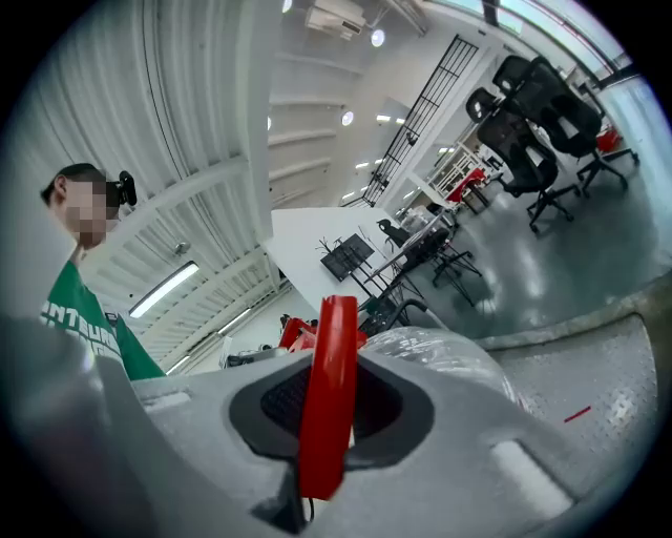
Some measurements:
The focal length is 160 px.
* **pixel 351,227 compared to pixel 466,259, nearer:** pixel 466,259
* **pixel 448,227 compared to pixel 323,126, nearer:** pixel 448,227
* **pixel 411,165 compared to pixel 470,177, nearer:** pixel 470,177
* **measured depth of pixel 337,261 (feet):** 11
